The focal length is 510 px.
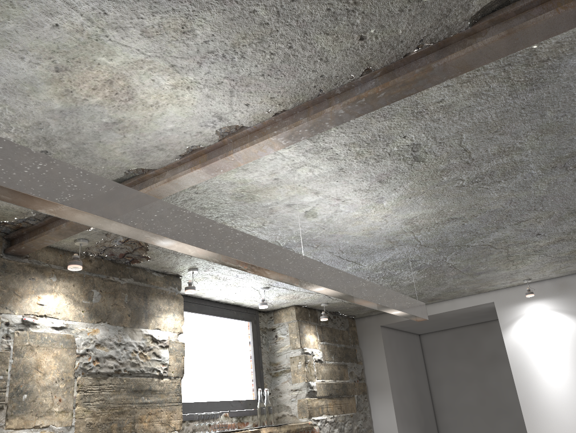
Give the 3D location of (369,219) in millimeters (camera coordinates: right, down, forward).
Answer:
(480, 15, 2969)

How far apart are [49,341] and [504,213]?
273cm

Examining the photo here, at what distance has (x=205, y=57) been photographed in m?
1.54

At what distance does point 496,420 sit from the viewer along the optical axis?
20.4 feet

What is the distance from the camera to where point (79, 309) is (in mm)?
2902

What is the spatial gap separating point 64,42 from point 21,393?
6.12 feet

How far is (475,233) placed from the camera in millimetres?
3433

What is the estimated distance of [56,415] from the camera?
8.57 ft

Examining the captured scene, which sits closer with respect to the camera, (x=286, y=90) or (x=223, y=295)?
(x=286, y=90)

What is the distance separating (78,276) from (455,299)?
4.02 metres

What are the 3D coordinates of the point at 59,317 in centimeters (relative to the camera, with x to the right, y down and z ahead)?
(-126, 55, 278)

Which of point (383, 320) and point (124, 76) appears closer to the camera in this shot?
point (124, 76)

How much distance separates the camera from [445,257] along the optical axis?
3.94 meters

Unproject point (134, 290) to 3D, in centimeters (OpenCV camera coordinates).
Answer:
(-100, 48, 329)

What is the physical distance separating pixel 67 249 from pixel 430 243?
2.36 meters

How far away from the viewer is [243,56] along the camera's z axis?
1.55 metres

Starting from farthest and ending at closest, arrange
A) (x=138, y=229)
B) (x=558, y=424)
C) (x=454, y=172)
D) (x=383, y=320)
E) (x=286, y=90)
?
(x=383, y=320), (x=558, y=424), (x=454, y=172), (x=286, y=90), (x=138, y=229)

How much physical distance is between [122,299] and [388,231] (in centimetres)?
173

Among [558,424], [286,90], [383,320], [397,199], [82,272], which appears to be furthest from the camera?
[383,320]

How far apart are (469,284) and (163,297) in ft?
9.80

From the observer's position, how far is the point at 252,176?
2.30 meters

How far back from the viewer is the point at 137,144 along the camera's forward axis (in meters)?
1.95

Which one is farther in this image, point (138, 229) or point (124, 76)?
point (124, 76)
